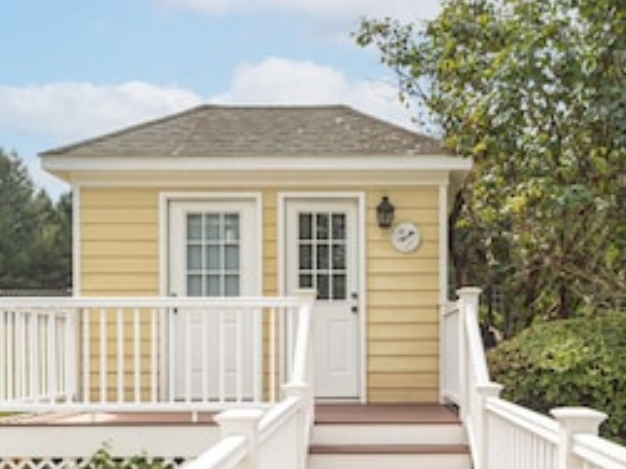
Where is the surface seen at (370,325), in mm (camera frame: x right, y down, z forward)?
(615, 972, 8433)

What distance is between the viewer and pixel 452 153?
8733 millimetres

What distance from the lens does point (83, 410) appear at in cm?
652

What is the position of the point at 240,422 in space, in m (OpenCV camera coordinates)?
(-0.27, 0.72, 3.03)

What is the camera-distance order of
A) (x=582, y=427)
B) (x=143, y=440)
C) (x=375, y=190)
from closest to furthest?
(x=582, y=427)
(x=143, y=440)
(x=375, y=190)

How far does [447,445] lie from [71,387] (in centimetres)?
329

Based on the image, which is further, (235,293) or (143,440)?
(235,293)

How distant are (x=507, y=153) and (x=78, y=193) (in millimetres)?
4552

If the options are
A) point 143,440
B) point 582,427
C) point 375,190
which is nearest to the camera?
point 582,427

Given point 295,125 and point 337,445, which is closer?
point 337,445

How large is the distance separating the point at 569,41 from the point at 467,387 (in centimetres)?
396

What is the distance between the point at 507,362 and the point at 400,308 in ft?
5.67

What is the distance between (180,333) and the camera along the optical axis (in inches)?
332

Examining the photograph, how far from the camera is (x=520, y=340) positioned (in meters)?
7.18

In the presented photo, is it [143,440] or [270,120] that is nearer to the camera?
[143,440]

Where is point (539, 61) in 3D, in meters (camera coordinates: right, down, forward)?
(2.34, -1.74, 8.43)

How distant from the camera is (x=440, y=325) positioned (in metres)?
8.35

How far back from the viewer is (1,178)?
45562 mm

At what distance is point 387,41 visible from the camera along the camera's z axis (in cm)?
1307

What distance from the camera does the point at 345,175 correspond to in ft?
27.9

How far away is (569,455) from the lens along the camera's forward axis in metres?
3.07

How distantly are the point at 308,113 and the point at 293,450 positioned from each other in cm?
611

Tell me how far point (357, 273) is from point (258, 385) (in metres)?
2.42
